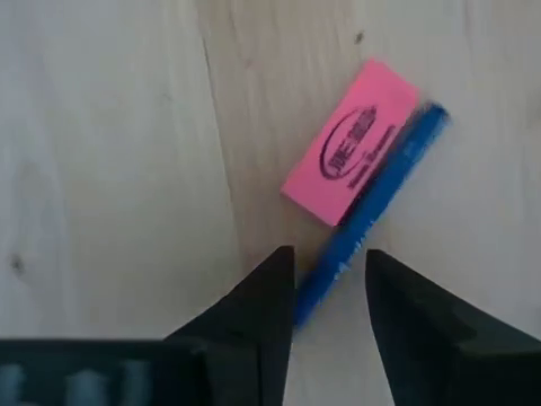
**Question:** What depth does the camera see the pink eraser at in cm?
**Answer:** 10.6 cm

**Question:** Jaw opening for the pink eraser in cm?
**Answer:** 1.9 cm

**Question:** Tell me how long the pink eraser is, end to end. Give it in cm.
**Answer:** 4.9 cm

